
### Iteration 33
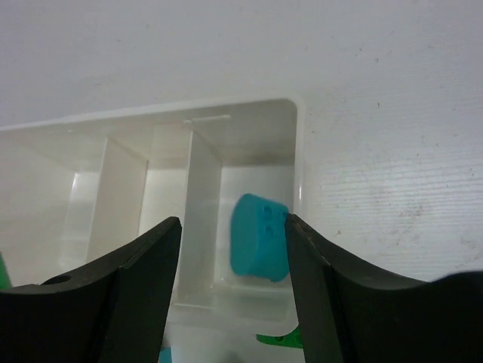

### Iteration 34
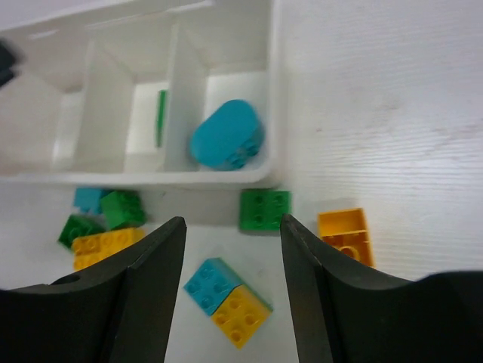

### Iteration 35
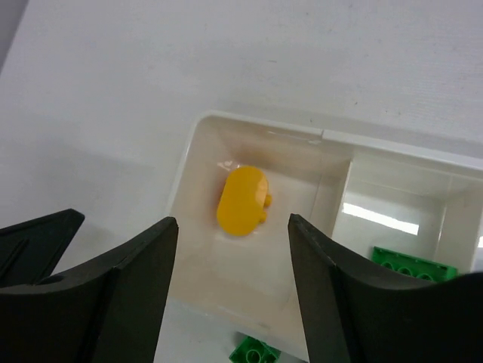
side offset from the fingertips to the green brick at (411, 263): 13.7 cm to the right.
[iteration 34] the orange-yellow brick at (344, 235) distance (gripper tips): 8.8 cm.
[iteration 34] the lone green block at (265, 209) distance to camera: 23.7 cm.
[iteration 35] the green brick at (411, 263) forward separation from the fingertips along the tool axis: 1.9 cm.
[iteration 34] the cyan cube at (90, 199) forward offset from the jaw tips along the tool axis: 8.8 cm.
